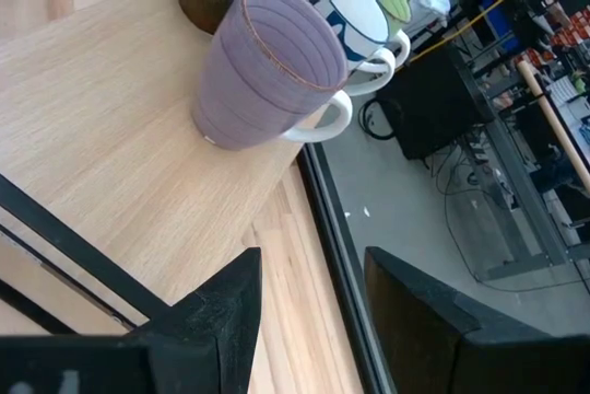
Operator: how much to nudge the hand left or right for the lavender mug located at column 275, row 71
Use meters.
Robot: 0.016 m left.
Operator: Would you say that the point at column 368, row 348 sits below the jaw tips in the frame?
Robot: Yes.
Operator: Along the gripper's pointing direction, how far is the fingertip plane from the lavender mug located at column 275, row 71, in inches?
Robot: Approx. 4.8 in.
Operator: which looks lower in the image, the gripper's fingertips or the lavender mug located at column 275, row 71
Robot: The gripper's fingertips.
